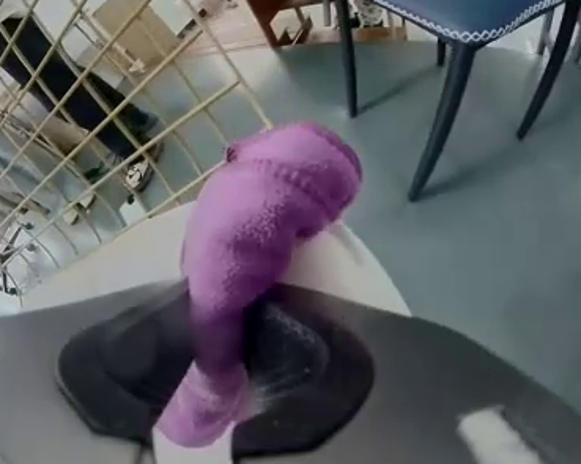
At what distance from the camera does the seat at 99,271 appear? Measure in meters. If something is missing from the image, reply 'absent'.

about 0.190m

